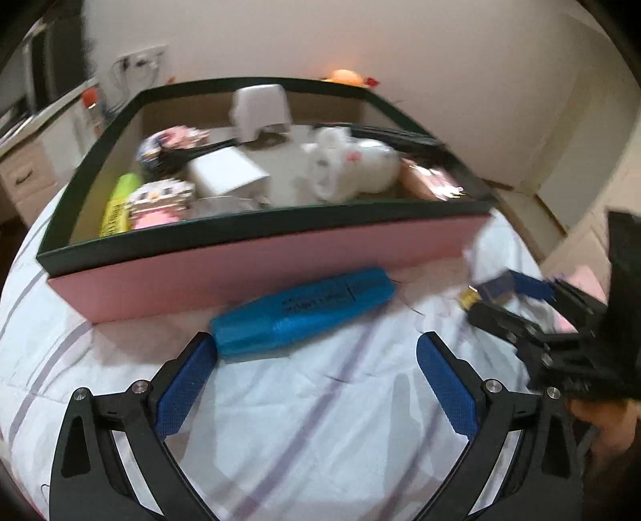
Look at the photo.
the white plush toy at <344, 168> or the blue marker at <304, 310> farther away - the white plush toy
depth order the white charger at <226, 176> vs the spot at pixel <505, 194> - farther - the spot at pixel <505, 194>
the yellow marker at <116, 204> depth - 121 mm
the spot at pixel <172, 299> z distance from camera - 101 mm
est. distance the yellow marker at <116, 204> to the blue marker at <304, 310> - 141 mm
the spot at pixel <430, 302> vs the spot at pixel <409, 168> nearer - the spot at pixel <430, 302>
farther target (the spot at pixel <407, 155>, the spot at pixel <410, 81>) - the spot at pixel <410, 81>
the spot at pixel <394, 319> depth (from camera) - 136 mm
